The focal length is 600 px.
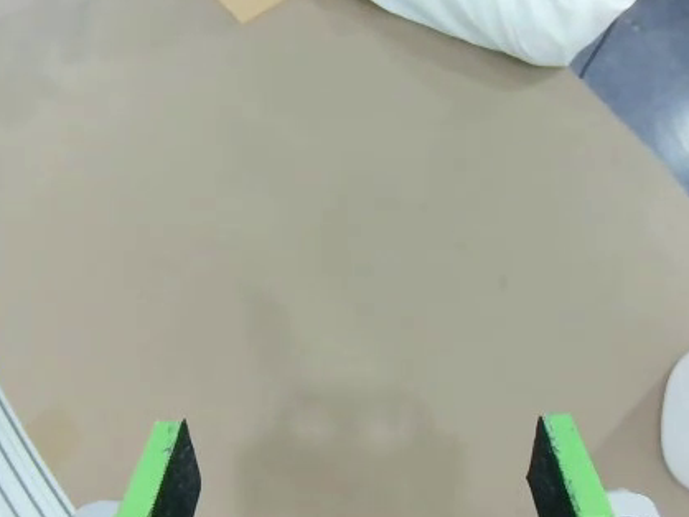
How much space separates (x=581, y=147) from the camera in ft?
1.70

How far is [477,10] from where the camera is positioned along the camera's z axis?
1.640 ft

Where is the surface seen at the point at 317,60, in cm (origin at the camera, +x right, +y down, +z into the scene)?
(-2.6, -18.4, 53.6)

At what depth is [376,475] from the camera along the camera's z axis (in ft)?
1.42

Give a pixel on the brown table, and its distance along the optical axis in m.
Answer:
[343, 234], 0.488 m

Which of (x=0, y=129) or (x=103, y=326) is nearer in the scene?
(x=103, y=326)

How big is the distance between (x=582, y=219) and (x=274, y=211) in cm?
26.7

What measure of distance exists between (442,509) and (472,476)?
0.03 meters

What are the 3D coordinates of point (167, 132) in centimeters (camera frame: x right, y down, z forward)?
(-15.9, -11.2, 51.2)

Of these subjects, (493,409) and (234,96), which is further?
(234,96)

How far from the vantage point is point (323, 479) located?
1.419ft

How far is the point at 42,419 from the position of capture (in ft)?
1.44

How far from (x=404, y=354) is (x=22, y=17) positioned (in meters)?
0.53

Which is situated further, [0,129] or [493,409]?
[0,129]

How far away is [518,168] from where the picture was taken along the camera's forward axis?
0.51 metres

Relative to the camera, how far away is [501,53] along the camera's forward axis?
1.785ft

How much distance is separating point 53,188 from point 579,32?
0.50 metres

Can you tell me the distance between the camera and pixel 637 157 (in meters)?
0.52
